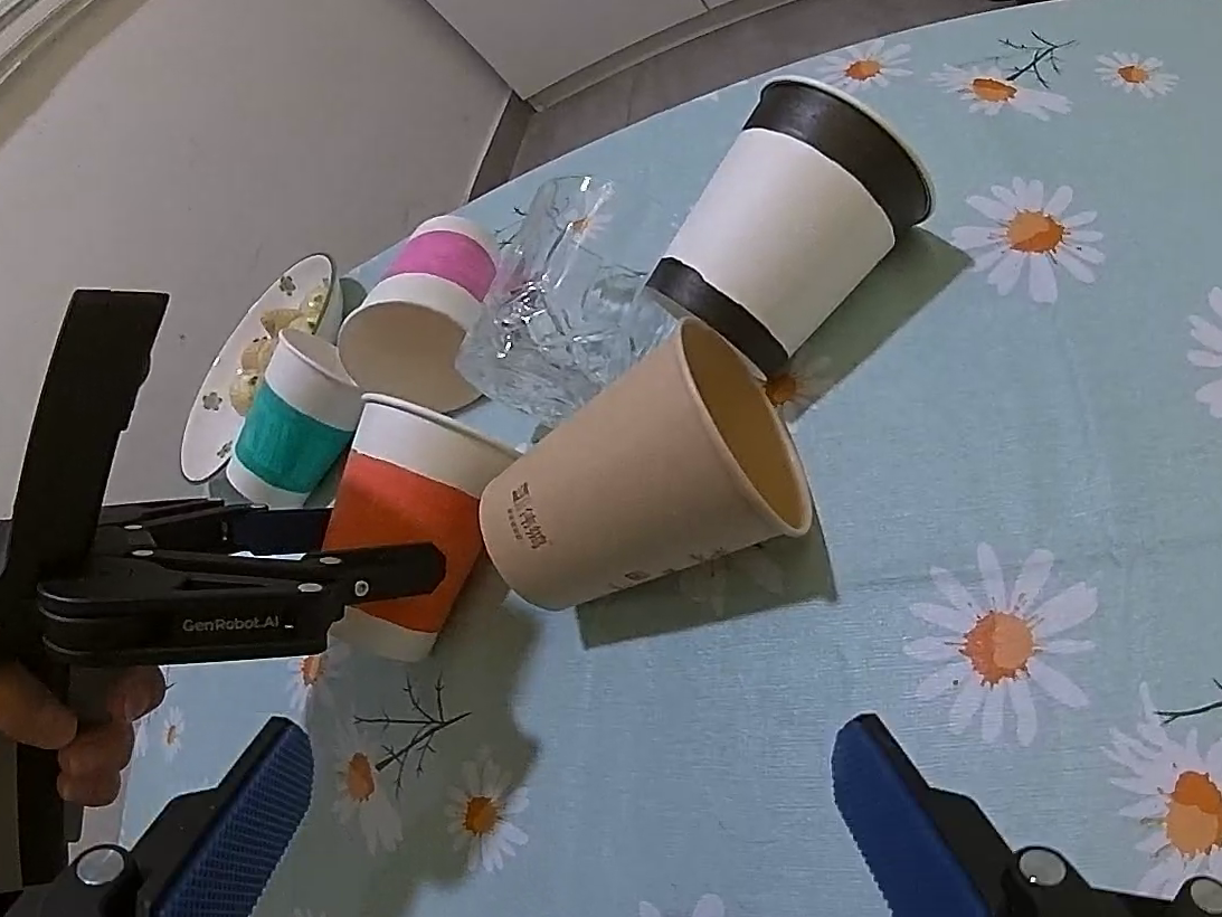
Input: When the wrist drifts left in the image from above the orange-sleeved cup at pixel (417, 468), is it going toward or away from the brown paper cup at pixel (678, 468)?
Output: away from
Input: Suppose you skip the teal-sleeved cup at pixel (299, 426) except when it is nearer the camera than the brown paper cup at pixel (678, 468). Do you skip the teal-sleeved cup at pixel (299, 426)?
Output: yes
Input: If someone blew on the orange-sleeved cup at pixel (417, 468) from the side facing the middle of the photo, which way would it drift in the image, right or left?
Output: left
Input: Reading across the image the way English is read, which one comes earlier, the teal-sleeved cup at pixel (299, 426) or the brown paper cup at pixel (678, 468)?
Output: the teal-sleeved cup
